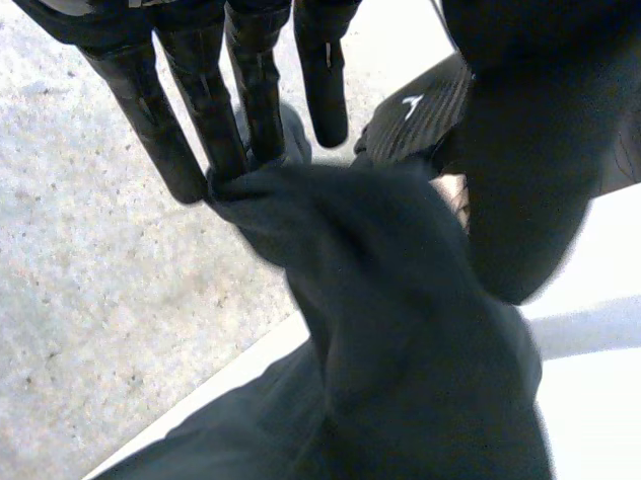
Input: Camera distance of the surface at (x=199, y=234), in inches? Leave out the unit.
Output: 30.9
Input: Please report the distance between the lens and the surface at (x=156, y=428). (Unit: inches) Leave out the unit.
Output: 22.9
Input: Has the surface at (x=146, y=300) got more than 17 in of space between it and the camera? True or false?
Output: True.
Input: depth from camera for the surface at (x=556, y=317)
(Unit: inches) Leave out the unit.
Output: 12.5
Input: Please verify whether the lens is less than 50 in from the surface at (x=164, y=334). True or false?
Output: True.
